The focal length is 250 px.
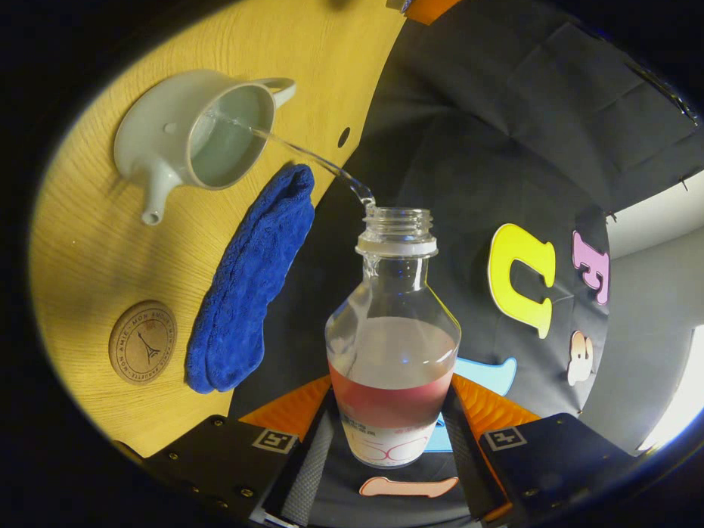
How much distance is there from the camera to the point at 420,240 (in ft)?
0.268

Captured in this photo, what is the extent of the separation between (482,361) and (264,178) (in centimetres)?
62.0

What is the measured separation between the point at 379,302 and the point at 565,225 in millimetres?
1043

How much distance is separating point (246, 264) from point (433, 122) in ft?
2.704

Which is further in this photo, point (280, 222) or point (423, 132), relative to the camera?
point (423, 132)

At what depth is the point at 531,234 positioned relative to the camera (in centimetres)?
62.6

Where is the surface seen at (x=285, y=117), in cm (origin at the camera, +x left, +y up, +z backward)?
(8.9, 20.0, -23.5)

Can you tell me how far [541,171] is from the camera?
70.2 cm

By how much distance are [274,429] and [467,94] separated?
0.991 metres

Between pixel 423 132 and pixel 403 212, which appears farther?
pixel 423 132

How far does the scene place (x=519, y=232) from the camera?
61.0cm

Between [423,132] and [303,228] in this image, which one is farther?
[423,132]

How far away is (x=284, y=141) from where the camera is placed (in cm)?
26.8

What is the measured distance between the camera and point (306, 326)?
0.480 m

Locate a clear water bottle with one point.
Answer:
(394,346)

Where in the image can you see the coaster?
(143,342)

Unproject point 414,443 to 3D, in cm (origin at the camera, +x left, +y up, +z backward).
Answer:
(-2.8, -10.8, -9.1)

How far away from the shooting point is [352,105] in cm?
42.8

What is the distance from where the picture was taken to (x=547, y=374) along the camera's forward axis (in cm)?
50.1
